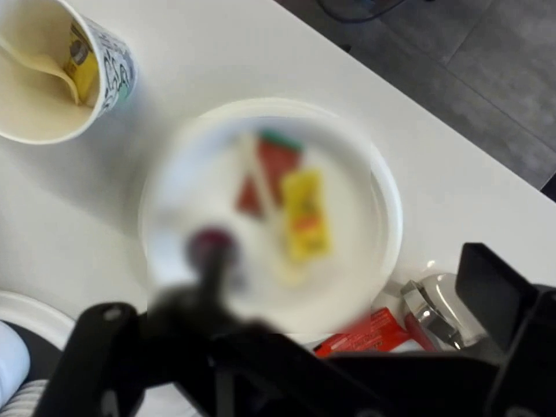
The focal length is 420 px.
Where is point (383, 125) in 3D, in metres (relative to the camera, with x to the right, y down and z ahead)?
(0.088, -0.069, 0.359)

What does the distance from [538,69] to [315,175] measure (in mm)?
1081

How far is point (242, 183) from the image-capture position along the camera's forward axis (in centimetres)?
36.7

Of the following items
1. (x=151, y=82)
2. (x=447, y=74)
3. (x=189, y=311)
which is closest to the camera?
(x=189, y=311)

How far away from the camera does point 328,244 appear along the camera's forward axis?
385 millimetres

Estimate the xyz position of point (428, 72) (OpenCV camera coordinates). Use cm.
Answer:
(40.1, -36.5, 115.5)

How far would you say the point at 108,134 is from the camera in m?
0.354

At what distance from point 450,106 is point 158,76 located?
3.371 feet

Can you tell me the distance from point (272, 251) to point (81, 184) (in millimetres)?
179

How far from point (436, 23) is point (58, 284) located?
110.2cm

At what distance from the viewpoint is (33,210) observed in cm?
37.1

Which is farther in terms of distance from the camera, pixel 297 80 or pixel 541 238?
pixel 541 238

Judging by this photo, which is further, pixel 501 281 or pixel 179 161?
pixel 179 161

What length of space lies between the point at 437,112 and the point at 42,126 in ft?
3.661

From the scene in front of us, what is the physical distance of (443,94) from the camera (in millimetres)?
1172

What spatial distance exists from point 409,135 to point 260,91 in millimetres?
130

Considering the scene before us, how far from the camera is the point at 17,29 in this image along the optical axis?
0.820 feet

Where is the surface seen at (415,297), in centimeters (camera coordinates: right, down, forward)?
(11.8, 7.7, 37.1)

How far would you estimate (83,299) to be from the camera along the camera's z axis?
1.303 ft

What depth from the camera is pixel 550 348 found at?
9.1 centimetres

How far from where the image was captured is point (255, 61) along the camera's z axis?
340 mm

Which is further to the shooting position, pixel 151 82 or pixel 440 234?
pixel 440 234

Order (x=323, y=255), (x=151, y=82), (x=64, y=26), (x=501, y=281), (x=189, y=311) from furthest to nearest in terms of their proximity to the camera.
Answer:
(x=323, y=255) → (x=151, y=82) → (x=64, y=26) → (x=501, y=281) → (x=189, y=311)
